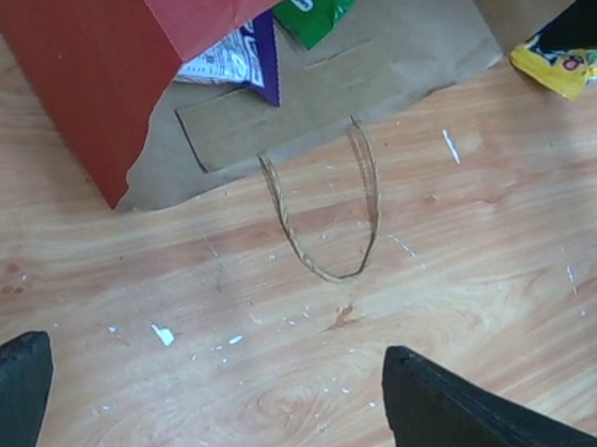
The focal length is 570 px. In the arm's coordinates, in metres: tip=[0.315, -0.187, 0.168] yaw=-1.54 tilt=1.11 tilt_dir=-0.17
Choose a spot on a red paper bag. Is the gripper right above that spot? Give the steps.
Red paper bag: pixel (123, 13)
Where the gripper would land: (102, 369)
Error right in the picture ≈ -0.027 m (measured parallel to the ground, though from here the point appears right of the landing spot)
Error up in the picture ≈ 0.100 m
Picture right, in the arm's axes = (cos(yaw), sin(yaw)) = (cos(-1.54), sin(-1.54)) = (0.031, -1.000)
Picture up, in the arm's axes = (-sin(yaw), cos(yaw)) = (1.000, 0.031)
Move = error right × picture right + error up × picture up = -0.027 × (0.031, -1.000) + 0.100 × (1.000, 0.031) = (0.099, 0.030) m
Goal = tip + move = (0.315, -0.187) + (0.099, 0.030) = (0.414, -0.157) m
Length of the move = √(0.099² + 0.030²) = 0.103 m
Lined up (within 0.02 m)? 0.103 ≥ 0.02, so no
